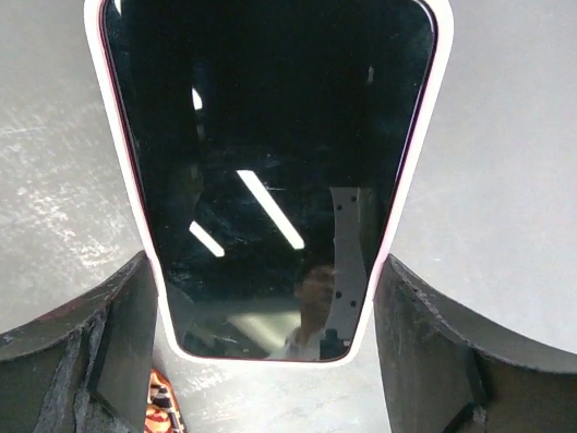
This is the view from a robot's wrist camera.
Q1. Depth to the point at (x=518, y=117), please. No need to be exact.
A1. 17 cm

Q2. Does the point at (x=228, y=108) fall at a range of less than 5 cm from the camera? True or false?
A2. False

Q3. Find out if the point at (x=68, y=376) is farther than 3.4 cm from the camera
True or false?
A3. True

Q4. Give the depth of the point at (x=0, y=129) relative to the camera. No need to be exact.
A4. 15 cm

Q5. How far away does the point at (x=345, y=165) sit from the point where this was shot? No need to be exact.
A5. 11 cm

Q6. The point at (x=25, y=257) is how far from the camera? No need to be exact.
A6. 18 cm

